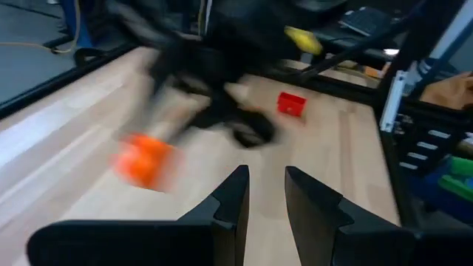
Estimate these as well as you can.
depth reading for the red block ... 56.6 cm
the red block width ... 6.1 cm
